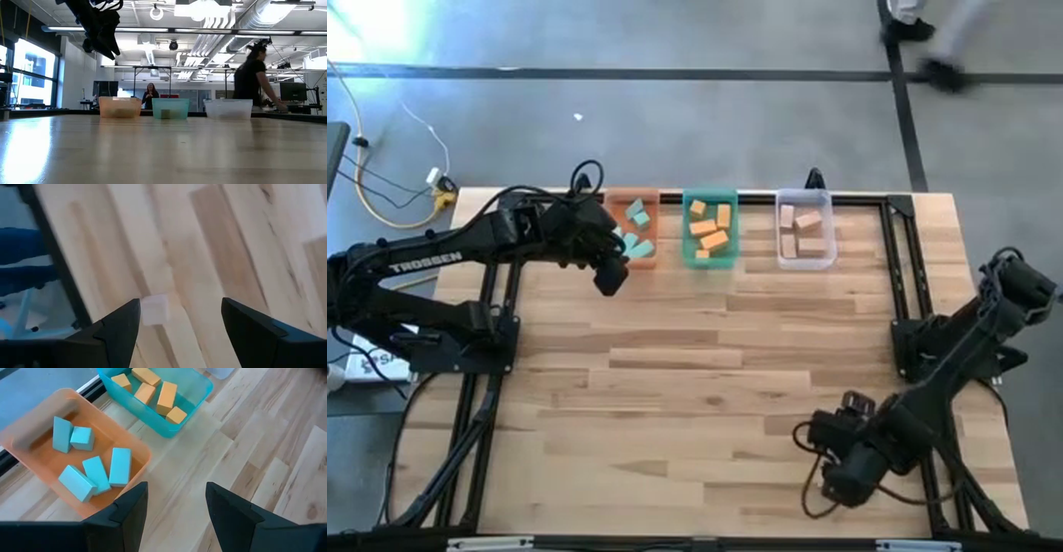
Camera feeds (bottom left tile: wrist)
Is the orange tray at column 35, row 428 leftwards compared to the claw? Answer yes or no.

yes

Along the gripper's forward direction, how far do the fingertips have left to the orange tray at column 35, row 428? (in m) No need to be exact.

0.17 m

